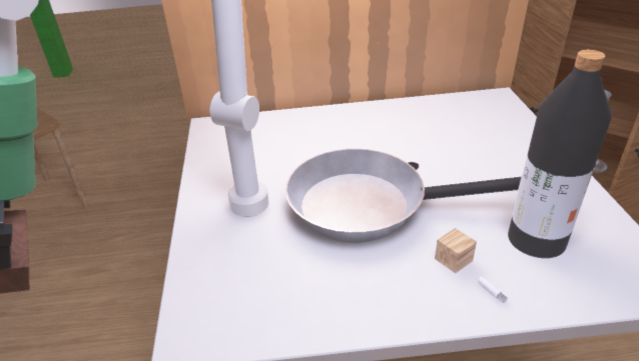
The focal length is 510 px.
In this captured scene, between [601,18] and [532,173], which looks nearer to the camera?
[532,173]

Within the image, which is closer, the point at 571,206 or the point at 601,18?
the point at 571,206

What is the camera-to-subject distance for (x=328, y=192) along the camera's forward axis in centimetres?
95.4

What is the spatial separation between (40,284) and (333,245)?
5.404ft

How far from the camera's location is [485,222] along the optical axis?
0.88 meters

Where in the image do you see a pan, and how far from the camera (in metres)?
[368, 193], 0.947 metres

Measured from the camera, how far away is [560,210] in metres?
0.75

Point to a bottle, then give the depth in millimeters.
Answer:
(561,160), 703 millimeters

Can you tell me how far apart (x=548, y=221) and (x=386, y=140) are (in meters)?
0.41

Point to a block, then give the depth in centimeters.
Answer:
[18,256], 44.6 centimeters

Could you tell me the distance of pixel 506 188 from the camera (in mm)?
854

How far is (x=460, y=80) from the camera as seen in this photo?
4.128 feet

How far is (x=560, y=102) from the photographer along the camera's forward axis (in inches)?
26.73

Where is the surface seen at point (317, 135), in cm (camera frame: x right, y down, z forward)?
(-0.4, -9.8, 112.7)

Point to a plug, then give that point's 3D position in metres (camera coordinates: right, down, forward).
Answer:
(492, 289), at (0.247, 0.157, 0.743)

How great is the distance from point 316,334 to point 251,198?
0.29 m

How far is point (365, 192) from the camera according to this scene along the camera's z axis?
949 mm

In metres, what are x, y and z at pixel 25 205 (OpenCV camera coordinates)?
(-1.418, 0.122, 2.421)

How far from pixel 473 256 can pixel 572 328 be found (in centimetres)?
16.3

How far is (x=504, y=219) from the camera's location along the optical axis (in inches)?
34.69
